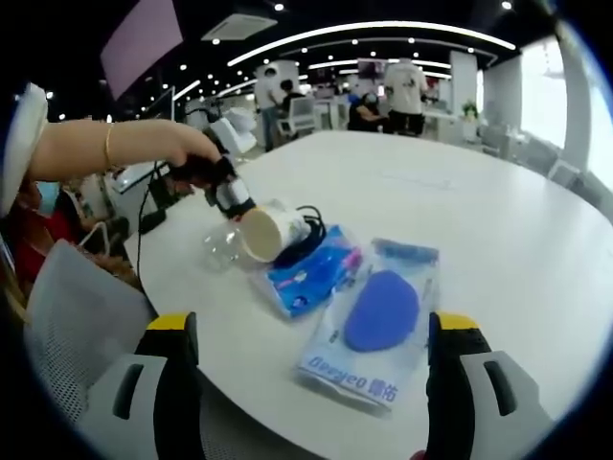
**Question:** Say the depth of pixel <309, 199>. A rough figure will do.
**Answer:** 44 centimeters

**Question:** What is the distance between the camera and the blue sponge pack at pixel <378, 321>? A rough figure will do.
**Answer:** 19 centimeters

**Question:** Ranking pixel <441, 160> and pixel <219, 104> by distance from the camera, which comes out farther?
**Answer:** pixel <219, 104>

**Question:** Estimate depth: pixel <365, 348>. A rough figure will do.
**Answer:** 17 centimeters

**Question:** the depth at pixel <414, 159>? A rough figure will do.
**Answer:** 61 centimeters

